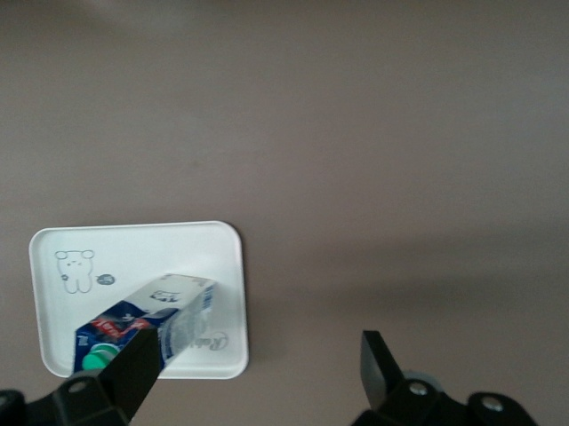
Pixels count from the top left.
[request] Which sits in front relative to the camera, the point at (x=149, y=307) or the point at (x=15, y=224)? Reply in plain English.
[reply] It's the point at (x=149, y=307).
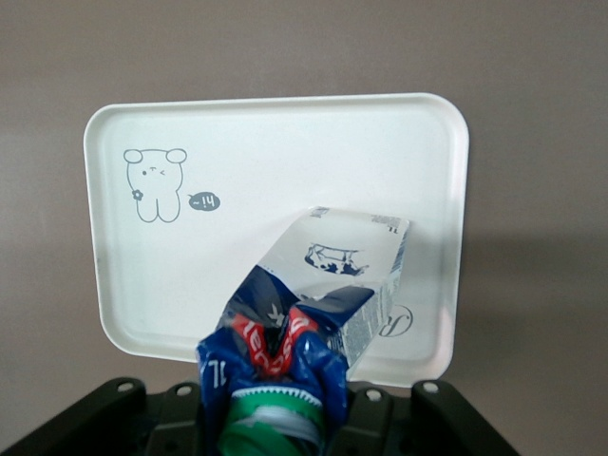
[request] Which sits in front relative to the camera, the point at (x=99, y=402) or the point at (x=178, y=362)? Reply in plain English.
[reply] It's the point at (x=99, y=402).
